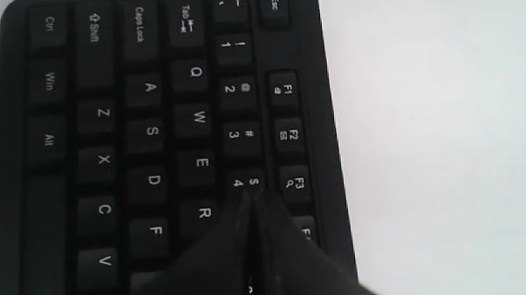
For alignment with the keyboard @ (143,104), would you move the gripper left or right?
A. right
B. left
B
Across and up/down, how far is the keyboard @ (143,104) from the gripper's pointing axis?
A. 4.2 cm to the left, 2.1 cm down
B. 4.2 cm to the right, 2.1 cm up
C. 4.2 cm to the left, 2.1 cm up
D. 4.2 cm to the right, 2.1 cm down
C
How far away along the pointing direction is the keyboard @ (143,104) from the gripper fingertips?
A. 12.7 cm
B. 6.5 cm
B
